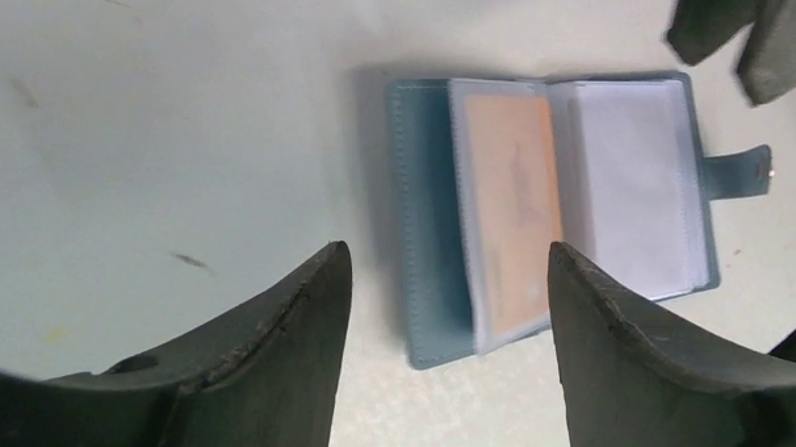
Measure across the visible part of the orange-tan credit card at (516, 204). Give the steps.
Real size: about 8.6 cm
Opposite edges: (504, 96), (531, 322)
Size in the image = sqrt((531 - 504)^2 + (322 - 96)^2) = 228 px
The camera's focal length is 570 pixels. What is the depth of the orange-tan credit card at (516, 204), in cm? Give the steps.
Distance = focal length * real size / size in the image = 570 * 8.6 / 228 = 21.5 cm
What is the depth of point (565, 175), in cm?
23.5
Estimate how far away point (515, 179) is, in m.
0.213
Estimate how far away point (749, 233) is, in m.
0.286
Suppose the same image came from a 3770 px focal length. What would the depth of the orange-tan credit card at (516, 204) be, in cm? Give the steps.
Distance = focal length * real size / size in the image = 3770 * 8.6 / 228 = 142.2 cm
